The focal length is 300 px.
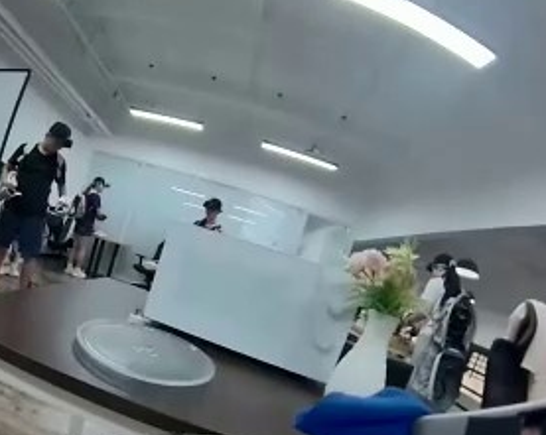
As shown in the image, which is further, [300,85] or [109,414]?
[300,85]

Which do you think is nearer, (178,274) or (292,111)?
(178,274)

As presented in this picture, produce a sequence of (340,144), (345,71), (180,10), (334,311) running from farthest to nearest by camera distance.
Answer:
(340,144), (345,71), (180,10), (334,311)

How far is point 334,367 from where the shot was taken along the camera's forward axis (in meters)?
0.62

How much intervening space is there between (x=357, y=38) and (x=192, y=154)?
10.818 ft

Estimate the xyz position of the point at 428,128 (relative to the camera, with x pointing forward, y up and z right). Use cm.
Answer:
(465.5, 137.6, 237.7)

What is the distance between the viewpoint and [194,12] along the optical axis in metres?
3.49

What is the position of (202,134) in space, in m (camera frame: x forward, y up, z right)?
(5.550, 1.581, -1.254)

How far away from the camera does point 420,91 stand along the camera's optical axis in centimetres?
397.3

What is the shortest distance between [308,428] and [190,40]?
15.828ft

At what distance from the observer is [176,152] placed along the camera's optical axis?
5.44 m

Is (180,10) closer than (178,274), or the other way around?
(178,274)

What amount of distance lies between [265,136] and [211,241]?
5328 millimetres

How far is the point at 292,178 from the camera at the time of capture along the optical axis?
5.75 m

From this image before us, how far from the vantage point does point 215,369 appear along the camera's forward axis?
19.77 inches

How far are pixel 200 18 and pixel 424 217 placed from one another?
4.01 meters

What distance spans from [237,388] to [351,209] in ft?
18.55

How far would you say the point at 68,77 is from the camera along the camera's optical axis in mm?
3750

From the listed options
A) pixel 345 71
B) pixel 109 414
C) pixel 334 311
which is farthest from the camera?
pixel 345 71

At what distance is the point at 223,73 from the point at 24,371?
16.762 ft

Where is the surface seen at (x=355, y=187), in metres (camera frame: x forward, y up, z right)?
(5.952, 0.573, 1.564)

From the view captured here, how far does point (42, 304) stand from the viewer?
48.0cm

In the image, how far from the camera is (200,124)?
4.86 meters
